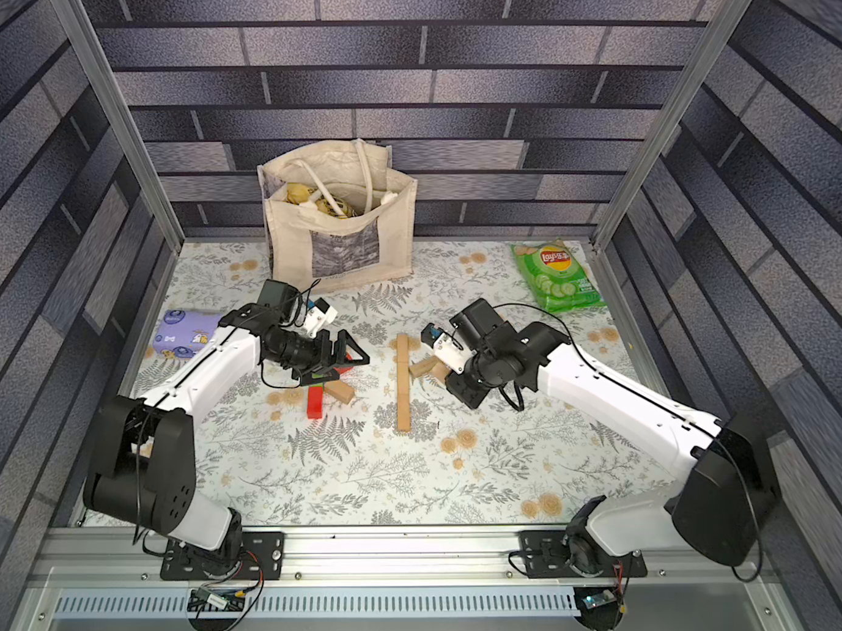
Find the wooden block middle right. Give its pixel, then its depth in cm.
(404, 401), 93.2 cm
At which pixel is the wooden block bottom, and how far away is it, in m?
(402, 378), 0.969 m
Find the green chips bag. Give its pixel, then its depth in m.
(552, 273), 1.078 m
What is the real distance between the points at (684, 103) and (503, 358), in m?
0.76
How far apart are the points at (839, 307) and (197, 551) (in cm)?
97.5
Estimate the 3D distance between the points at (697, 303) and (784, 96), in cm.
39.3
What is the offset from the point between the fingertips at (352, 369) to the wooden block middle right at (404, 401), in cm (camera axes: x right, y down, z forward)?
10.6, 8.9, 10.2
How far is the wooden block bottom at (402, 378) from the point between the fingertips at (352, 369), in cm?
18.1
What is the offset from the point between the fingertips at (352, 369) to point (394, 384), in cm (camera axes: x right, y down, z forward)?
8.7, 5.9, 13.0
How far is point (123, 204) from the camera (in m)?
1.01
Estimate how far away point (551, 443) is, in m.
0.88
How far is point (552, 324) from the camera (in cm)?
106.0
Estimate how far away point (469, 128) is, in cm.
102.7
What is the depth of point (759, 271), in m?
0.76
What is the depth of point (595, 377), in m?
0.52
